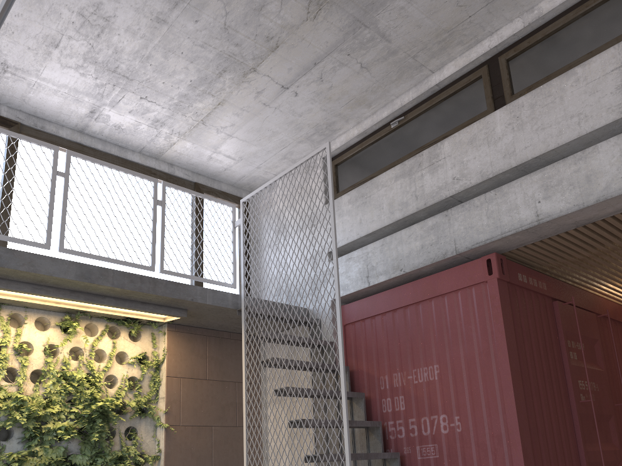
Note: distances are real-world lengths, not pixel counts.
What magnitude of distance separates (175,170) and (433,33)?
11.0ft

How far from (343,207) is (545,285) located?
2.22 m

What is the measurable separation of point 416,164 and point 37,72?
3604mm

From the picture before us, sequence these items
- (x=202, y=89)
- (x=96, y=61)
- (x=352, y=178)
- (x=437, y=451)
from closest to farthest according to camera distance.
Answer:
(x=437, y=451), (x=96, y=61), (x=202, y=89), (x=352, y=178)

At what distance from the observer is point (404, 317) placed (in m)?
5.22

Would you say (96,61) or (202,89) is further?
(202,89)

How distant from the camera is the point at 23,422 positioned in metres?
4.46

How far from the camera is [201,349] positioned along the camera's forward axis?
5.96 metres

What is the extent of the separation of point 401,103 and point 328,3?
1.41 meters

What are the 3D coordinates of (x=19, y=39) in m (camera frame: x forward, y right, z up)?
(4.95, -2.46, 1.61)

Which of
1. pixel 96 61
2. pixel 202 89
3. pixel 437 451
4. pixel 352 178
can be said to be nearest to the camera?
pixel 437 451

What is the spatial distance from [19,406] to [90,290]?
1.23m

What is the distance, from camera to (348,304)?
5.81 meters

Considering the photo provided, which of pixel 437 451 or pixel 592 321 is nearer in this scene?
pixel 437 451

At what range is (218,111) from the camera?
5945 millimetres

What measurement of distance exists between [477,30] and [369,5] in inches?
40.3

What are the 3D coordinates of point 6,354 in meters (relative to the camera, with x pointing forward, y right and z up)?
(4.82, -2.73, -1.08)

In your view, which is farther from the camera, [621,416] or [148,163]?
[148,163]

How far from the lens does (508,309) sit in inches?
179

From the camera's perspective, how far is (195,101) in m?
5.78

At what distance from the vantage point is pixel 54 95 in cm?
560

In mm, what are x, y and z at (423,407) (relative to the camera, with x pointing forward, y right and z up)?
(4786, 1017, -1566)

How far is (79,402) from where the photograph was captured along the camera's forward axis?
16.6 feet
